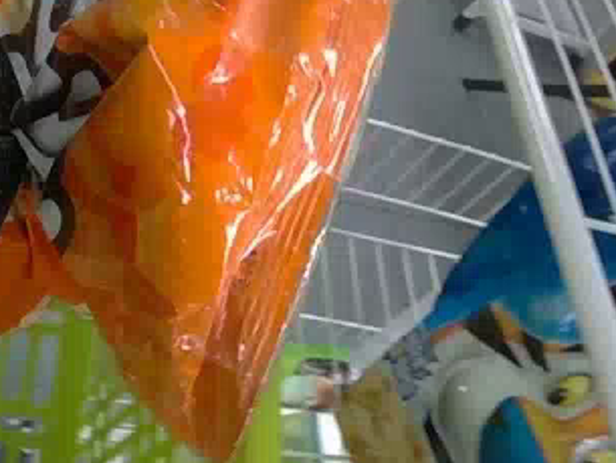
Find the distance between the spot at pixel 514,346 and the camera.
43.3 centimeters.
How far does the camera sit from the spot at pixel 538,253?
43.1 centimeters.
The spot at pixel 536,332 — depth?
42.6 centimeters.
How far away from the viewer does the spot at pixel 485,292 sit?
45.5 centimeters.
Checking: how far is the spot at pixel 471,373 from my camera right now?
44.0 centimeters.
